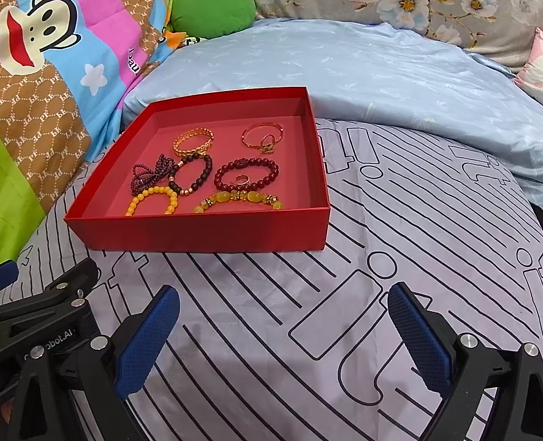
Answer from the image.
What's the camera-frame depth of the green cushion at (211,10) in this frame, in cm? The green cushion at (211,10) is at a depth of 69.0 cm.
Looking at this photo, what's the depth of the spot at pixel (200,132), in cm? The spot at pixel (200,132) is at a depth of 34.5 cm.
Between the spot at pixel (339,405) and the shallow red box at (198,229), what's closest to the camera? Between the spot at pixel (339,405) and the shallow red box at (198,229), the one more in the foreground is the spot at pixel (339,405).
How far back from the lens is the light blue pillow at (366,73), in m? From where the picture was taken, the light blue pillow at (366,73) is about 0.406 m away.
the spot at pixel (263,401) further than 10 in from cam No
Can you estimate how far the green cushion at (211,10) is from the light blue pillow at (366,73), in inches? In the real scene, the light blue pillow at (366,73) and the green cushion at (211,10) are separated by 27.1 in, point to point.
